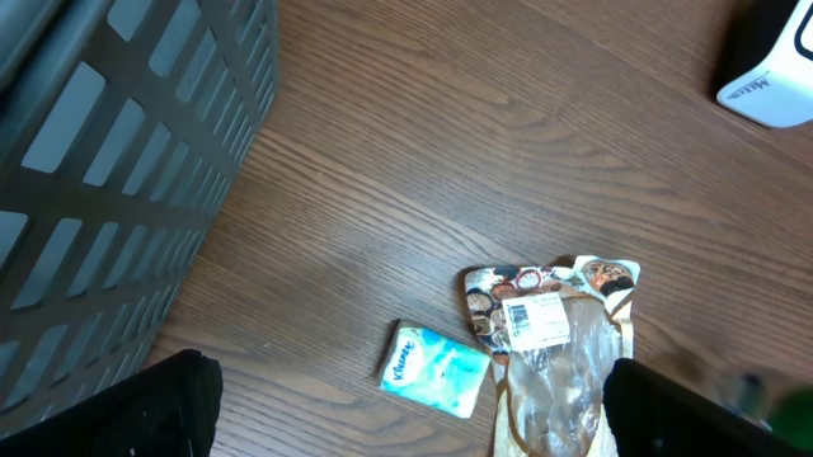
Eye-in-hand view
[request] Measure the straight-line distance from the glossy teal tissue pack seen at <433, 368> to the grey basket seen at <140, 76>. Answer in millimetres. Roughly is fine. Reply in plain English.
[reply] The distance is about 259 millimeters.
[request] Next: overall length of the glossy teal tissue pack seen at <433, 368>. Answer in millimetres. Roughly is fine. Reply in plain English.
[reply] I'd say 76 millimeters.
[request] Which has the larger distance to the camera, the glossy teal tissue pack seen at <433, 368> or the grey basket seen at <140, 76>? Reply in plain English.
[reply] I think the glossy teal tissue pack.
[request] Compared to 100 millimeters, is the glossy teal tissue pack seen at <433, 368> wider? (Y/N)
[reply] N
